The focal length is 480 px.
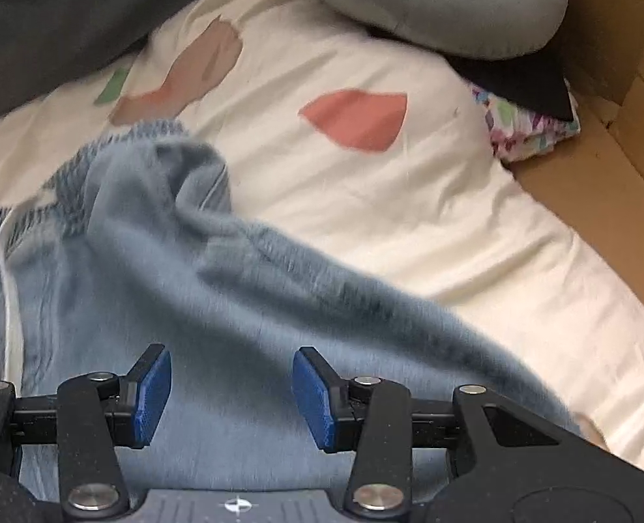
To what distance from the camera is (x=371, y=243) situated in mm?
328

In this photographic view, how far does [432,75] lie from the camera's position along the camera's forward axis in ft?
1.14

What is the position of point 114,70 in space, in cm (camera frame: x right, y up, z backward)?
(-21.3, 20.3, -45.1)

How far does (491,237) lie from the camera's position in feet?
1.09

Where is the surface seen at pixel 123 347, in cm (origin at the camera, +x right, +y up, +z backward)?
(-11.2, -5.0, -25.8)

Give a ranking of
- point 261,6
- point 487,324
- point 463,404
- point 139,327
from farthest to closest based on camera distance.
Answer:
point 261,6, point 487,324, point 139,327, point 463,404

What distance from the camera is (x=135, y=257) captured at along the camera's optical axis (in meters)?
0.25

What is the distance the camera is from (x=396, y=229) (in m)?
0.33

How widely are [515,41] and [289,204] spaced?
9.29 inches

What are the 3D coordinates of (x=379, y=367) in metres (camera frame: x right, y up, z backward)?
(0.027, -0.048, -0.219)

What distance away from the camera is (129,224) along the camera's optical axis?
0.866 ft

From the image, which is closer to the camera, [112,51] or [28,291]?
[28,291]

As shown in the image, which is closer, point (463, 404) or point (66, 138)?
point (463, 404)

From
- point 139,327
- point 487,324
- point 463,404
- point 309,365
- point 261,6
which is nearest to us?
point 463,404

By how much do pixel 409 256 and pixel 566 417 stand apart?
0.520ft

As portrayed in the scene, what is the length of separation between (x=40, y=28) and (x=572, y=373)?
0.54m

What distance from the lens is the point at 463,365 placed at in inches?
8.42

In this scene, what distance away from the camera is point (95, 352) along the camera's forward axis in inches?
10.04

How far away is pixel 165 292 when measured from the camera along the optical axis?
24.2cm

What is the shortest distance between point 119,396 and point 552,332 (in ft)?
0.92

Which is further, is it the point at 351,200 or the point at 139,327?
the point at 351,200

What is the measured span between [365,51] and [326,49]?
0.03 m

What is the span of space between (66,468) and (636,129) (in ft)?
1.69
